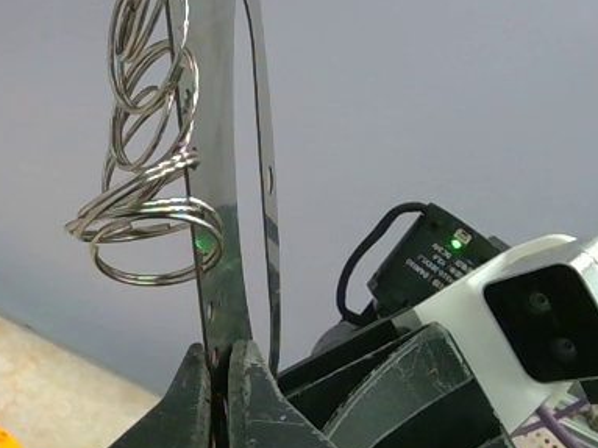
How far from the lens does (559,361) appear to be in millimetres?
239

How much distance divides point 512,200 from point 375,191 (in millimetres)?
150

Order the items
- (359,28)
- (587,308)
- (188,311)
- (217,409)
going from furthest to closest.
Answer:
(188,311) → (359,28) → (587,308) → (217,409)

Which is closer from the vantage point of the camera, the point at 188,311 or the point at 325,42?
the point at 325,42

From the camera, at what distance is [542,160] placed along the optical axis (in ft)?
2.493

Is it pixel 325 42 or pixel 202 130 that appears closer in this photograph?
pixel 202 130

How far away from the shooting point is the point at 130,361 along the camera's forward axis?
0.868 m

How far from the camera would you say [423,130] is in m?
0.753

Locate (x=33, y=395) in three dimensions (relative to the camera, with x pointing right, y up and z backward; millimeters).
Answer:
(-298, -192, -718)

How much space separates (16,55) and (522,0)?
0.541 m

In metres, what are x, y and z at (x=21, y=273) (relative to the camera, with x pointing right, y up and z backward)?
(-0.362, -0.064, -0.841)

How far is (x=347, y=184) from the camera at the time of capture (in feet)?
2.553

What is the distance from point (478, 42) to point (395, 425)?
0.577 m

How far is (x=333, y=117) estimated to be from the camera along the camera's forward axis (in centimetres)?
75.3

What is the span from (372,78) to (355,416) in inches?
22.23

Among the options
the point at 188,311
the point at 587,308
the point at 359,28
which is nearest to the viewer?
the point at 587,308

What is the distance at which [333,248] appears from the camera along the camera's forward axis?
806 millimetres

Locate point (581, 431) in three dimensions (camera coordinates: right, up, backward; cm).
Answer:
(52.9, -39.4, -130.8)

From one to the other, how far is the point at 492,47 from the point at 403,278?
476mm

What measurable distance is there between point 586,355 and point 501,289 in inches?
1.35

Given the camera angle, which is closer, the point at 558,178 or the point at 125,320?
the point at 558,178

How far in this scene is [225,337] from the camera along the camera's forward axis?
133 millimetres

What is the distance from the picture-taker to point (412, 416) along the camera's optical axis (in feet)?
0.733
